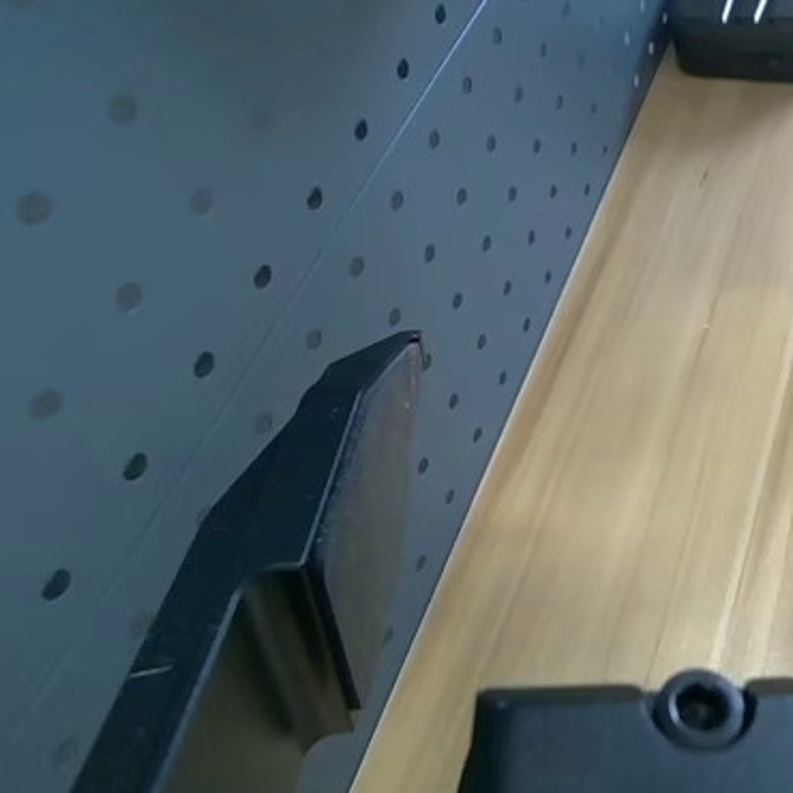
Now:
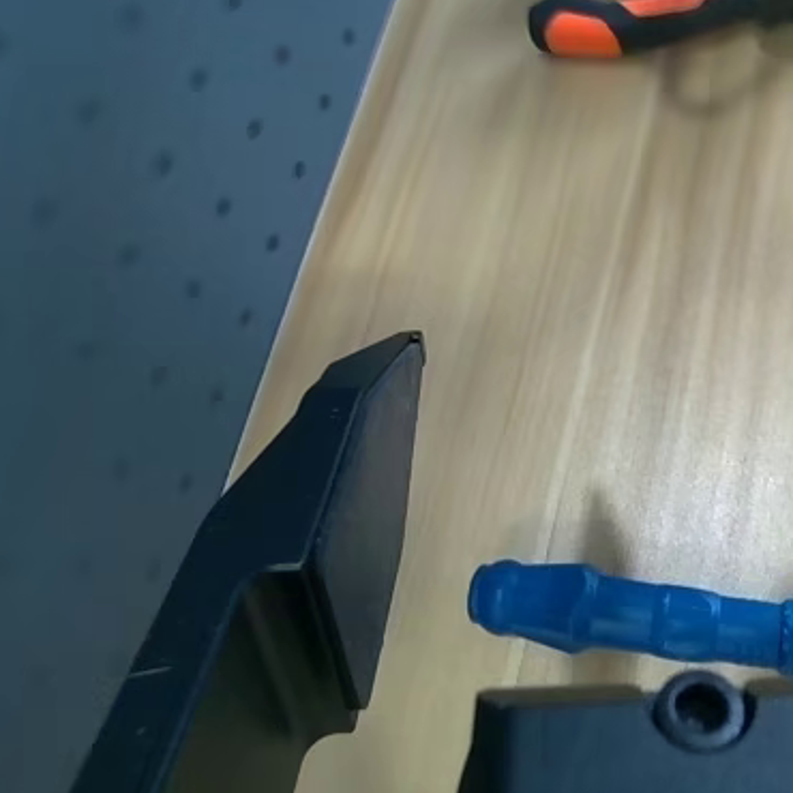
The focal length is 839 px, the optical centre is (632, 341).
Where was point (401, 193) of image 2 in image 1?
[558, 461]
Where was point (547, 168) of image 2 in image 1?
[689, 447]
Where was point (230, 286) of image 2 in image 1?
[416, 534]
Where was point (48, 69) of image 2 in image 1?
[343, 356]
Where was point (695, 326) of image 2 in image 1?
out of view
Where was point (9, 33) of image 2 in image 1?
[329, 330]
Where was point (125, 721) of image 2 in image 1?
on the gripper
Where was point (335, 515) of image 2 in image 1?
on the gripper
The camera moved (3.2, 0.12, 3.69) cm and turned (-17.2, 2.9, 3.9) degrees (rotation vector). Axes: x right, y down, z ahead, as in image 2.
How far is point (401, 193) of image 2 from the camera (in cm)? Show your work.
Same point in image 1: (558, 461)
Lens distortion: small
Without the rotation = (558, 461) rotated by (17.2, -2.9, -3.9) degrees = (514, 214)
Disparity in x = 514 - 401 = 113 px
Pixels from centre = 514 - 632 = -118 px
Depth = (focal length * move right - pixels from centre * move ahead) / disparity = (839 * 3.2 - (-118) * 3.69) / 113 = (2684.8 - (-435.42)) / 113 = 3120.22 / 113 = 27.6 cm
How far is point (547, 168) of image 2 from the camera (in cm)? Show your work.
Same point in image 1: (689, 447)
Lens distortion: small
Without the rotation = (689, 447) rotated by (17.2, -2.9, -3.9) degrees = (645, 191)
Disparity in x = 645 - 547 = 98 px
Pixels from centre = 645 - 632 = 13 px
Depth = (focal length * move right - pixels from centre * move ahead) / disparity = (839 * 3.2 - 13 * 3.69) / 98 = (2684.8 - 47.97) / 98 = 2636.83 / 98 = 26.9 cm
